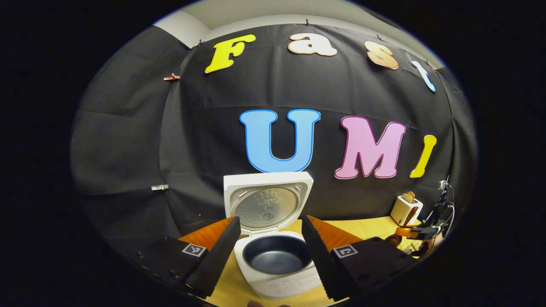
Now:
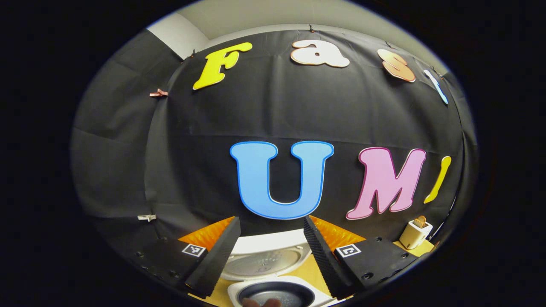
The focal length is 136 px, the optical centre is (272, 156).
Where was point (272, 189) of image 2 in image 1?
[273, 147]
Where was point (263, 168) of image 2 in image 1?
[266, 130]
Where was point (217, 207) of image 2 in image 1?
[226, 168]
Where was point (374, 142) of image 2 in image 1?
[354, 112]
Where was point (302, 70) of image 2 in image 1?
[297, 57]
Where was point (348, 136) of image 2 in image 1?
[332, 106]
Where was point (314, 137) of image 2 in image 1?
[305, 106]
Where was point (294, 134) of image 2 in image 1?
[289, 104]
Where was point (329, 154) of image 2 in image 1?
[317, 119]
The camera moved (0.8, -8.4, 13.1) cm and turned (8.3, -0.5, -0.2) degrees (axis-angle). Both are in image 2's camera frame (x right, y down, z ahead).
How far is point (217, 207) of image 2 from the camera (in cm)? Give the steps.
In image 1: (226, 168)
Lens distortion: too large to triangulate
Depth ≈ 51.2 cm
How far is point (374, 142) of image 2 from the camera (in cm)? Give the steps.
In image 1: (354, 112)
Lens distortion: too large to triangulate
Depth ≈ 36.4 cm
